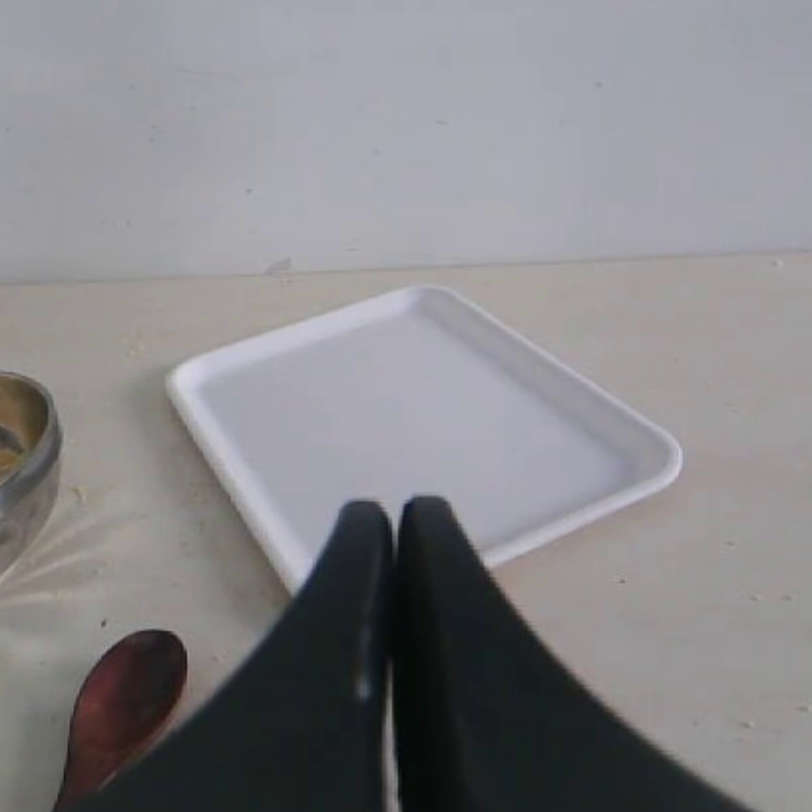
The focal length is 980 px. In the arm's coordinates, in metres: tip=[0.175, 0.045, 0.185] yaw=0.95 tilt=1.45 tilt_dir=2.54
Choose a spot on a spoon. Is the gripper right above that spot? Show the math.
Spoon: pixel (132, 691)
Spot straight below the gripper: below the picture
Error right in the picture: about -0.128 m
Error up in the picture: about 0.175 m
Picture right, in the arm's axes = (cos(yaw), sin(yaw)) = (cos(0.95), sin(0.95)) = (0.582, 0.813)
Picture up, in the arm's axes = (-sin(yaw), cos(yaw)) = (-0.813, 0.582)
Move = error right * picture right + error up * picture up = -0.128 * (0.582, 0.813) + 0.175 * (-0.813, 0.582) = (-0.217, -0.002) m
Target = tip + move = (0.175, 0.045) + (-0.217, -0.002) = (-0.042, 0.043) m
Length of the move = sqrt((-0.217)^2 + (-0.002)^2) = 0.217 m
Lined up (within 0.02 m)? 0.217 >= 0.02, so no
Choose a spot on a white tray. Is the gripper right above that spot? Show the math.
White tray: pixel (397, 397)
Spot straight below the gripper: below the picture
Error right in the picture: about -0.027 m
Error up in the picture: about 0.374 m
Picture right, in the arm's axes = (cos(yaw), sin(yaw)) = (cos(0.95), sin(0.95)) = (0.582, 0.813)
Picture up, in the arm's axes = (-sin(yaw), cos(yaw)) = (-0.813, 0.582)
Move = error right * picture right + error up * picture up = -0.027 * (0.582, 0.813) + 0.374 * (-0.813, 0.582) = (-0.320, 0.196) m
Target = tip + move = (0.175, 0.045) + (-0.320, 0.196) = (-0.145, 0.241) m
Length of the move = sqrt((-0.320)^2 + 0.196^2) = 0.375 m
Lined up (within 0.02 m)? 0.375 >= 0.02, so no
